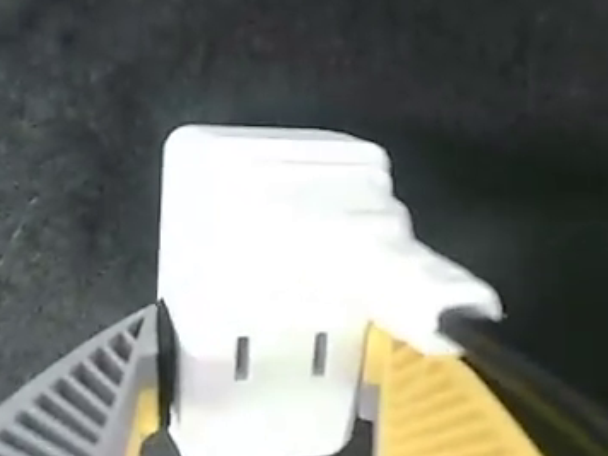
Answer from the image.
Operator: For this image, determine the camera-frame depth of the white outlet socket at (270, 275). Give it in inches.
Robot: 4.2
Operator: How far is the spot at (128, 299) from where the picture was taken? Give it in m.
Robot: 0.137
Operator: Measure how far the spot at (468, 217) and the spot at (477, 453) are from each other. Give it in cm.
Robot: 4.4
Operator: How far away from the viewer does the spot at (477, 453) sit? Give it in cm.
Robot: 9.7
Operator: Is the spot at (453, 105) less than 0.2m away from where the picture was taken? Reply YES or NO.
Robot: YES.
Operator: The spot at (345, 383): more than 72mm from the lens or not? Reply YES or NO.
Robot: YES.
